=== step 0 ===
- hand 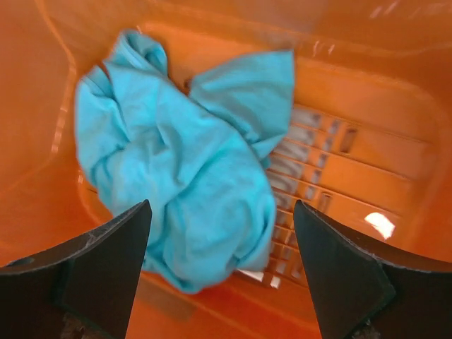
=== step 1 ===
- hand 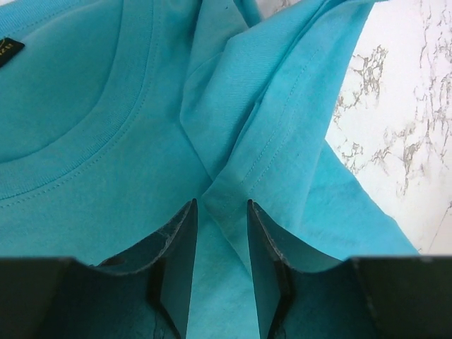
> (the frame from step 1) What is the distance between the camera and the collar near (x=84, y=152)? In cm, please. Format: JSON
{"value_cm": 13.8}
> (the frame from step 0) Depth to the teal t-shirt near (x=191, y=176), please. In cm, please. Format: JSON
{"value_cm": 23.8}
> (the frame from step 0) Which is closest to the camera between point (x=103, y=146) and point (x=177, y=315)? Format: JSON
{"value": "point (x=177, y=315)"}
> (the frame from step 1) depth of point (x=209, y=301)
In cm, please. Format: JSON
{"value_cm": 15.8}
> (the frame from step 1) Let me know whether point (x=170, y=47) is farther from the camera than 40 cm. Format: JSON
{"value": false}
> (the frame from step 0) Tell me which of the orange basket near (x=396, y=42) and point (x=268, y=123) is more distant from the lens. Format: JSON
{"value": "point (x=268, y=123)"}
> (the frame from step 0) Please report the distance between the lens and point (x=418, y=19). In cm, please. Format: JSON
{"value_cm": 15.8}
